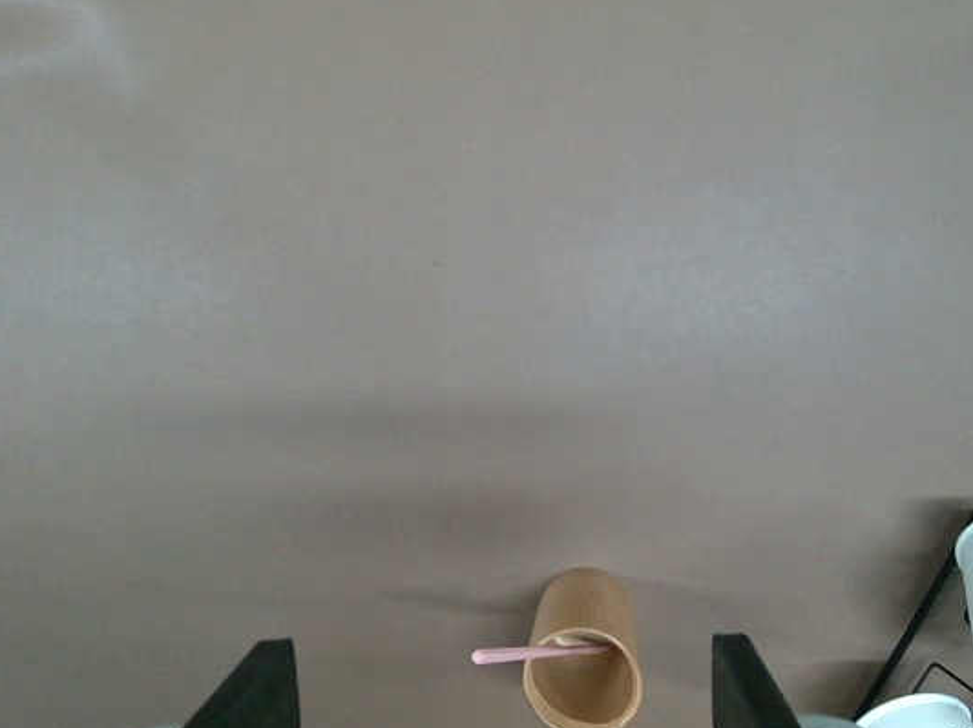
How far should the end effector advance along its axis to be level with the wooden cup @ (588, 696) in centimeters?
33.7

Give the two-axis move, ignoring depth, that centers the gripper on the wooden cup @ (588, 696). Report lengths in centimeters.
4.0 right / 20.8 down

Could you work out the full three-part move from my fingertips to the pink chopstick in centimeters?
0.4 right / 15.4 down / 29.9 forward

